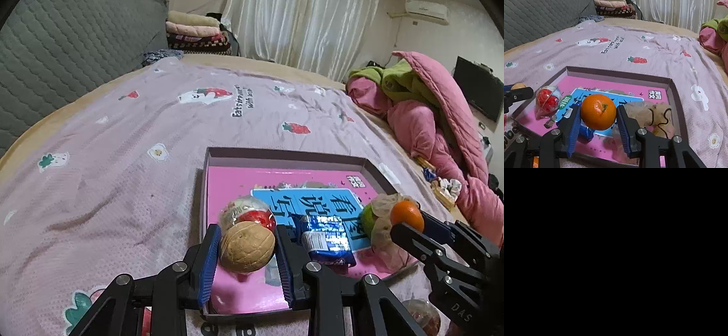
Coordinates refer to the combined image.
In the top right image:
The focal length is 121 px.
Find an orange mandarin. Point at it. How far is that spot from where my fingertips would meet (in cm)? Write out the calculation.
Where the fingertips would meet: pixel (600, 110), depth: about 12.9 cm
Orange mandarin: pixel (598, 111), depth: about 10.4 cm
Forward = object depth - fingertip depth = 10.4 - 12.9 = -2.5 cm
Right of the fingertips: about -0.2 cm
Down from the fingertips: about -0.6 cm
Total distance = sqrt(forward^2 + right^2 + down^2) = sqrt((-2.5)^2 + (-0.2)^2 + (-0.6)^2) = 2.6 cm
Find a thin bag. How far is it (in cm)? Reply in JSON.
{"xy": [648, 113], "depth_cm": 13.7}
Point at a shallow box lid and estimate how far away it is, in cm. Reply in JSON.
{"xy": [616, 72], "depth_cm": 31.5}
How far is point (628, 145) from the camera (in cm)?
6.9
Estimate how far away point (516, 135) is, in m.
0.175
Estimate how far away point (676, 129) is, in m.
0.168
